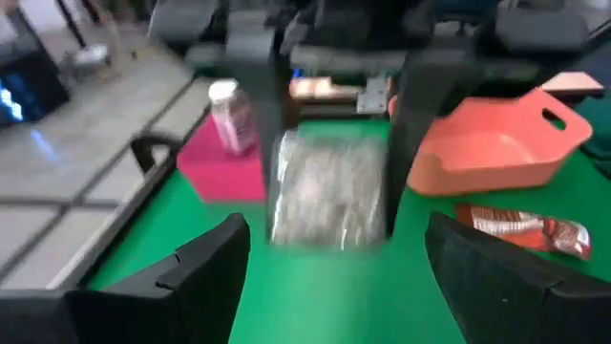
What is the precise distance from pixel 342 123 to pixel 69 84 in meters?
4.22

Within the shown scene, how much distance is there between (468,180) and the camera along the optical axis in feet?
1.18

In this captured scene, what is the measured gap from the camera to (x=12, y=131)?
2769mm

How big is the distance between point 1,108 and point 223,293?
387.2cm

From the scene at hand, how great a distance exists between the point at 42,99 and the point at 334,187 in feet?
12.45

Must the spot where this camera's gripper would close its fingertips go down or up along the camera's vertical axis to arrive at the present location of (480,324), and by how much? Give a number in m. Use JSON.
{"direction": "down", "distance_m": 0.019}

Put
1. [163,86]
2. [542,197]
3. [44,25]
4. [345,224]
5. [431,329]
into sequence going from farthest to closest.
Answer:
[44,25] > [163,86] > [542,197] > [431,329] > [345,224]

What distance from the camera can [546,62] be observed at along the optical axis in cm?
12.1

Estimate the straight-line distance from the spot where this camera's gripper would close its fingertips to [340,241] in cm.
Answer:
0.5

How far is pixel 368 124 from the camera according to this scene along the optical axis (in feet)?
1.79

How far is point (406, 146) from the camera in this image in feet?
0.43

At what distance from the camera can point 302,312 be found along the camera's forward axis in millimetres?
296

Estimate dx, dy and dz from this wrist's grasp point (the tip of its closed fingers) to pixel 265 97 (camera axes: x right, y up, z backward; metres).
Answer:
(-0.029, 0.054, -0.030)

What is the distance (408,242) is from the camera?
0.34 m

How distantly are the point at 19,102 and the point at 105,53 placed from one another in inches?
51.82

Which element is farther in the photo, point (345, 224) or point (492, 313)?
point (345, 224)

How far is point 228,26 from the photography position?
0.461 feet

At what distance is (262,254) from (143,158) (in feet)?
1.04

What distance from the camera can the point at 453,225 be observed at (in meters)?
0.09

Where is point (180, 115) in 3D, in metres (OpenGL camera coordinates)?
(-1.099, 0.513, -2.657)

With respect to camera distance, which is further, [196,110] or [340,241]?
[196,110]

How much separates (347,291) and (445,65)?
24.8cm

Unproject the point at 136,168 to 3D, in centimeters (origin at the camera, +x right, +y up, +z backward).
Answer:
(-117.2, 4.1, -209.2)

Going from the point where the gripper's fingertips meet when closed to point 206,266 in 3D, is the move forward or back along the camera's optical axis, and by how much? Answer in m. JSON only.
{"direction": "back", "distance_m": 0.039}

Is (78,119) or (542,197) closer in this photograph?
(542,197)

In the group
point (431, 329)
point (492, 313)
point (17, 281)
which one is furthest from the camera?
point (17, 281)

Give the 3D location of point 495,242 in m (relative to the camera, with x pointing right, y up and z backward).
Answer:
(0.048, -0.017, -0.079)
